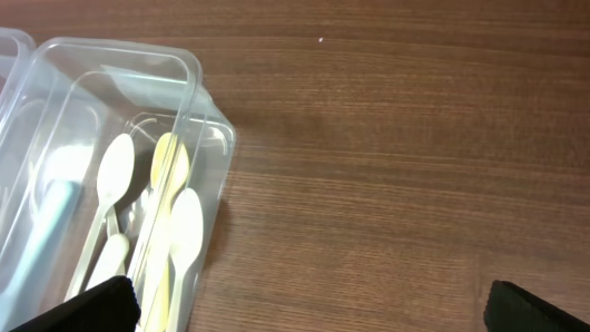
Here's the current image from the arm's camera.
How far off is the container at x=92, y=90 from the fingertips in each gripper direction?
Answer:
Left by 18.0 cm, then up by 0.3 cm, then forward by 22.0 cm
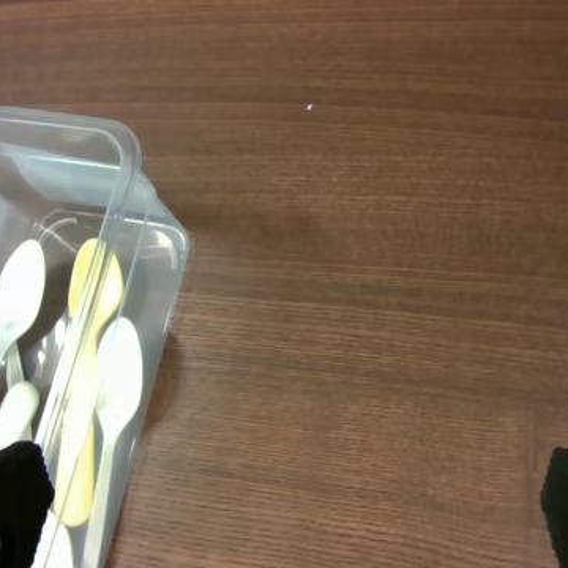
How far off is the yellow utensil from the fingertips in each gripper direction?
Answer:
Left by 11.9 cm, then down by 14.2 cm, then forward by 12.8 cm
